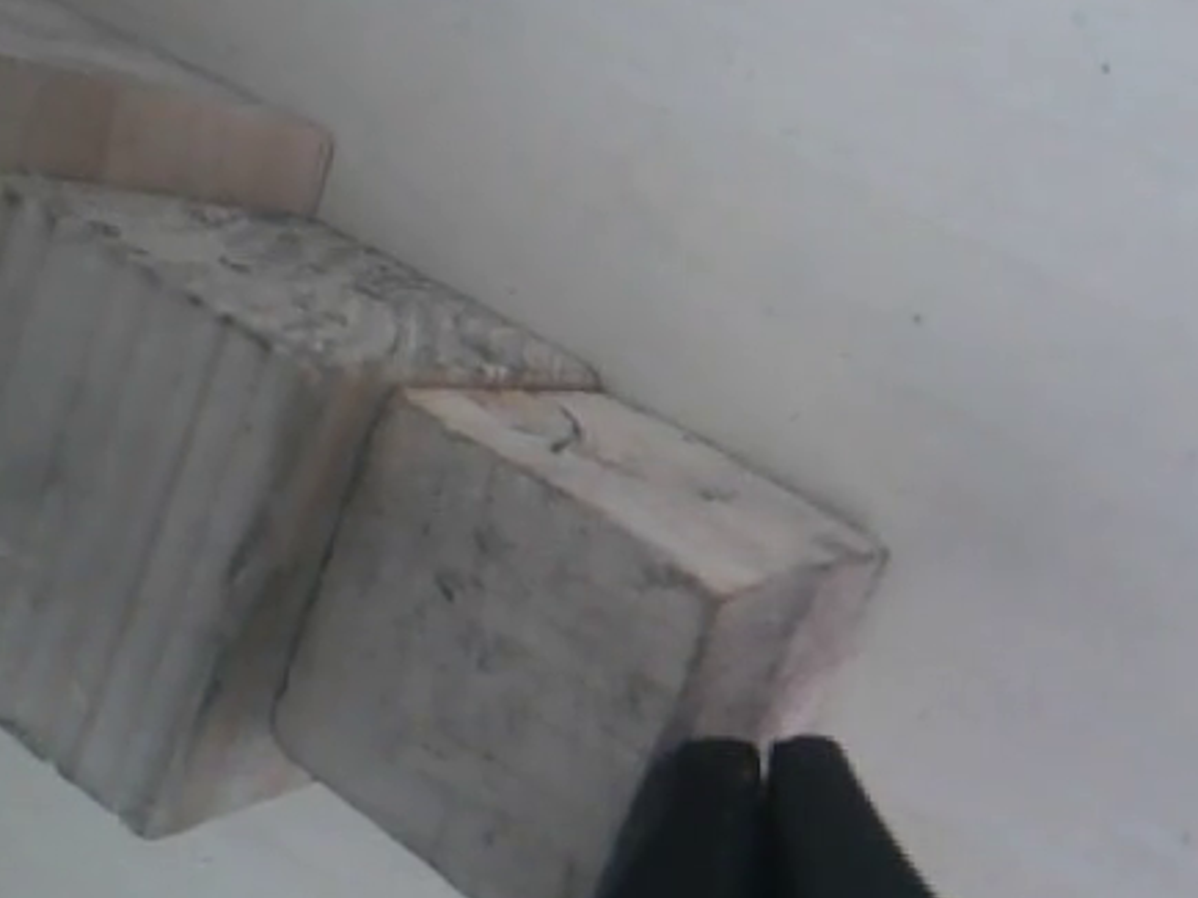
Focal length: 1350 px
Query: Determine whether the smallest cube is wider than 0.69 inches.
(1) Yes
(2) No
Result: 1
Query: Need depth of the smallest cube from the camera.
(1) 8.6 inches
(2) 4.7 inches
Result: 2
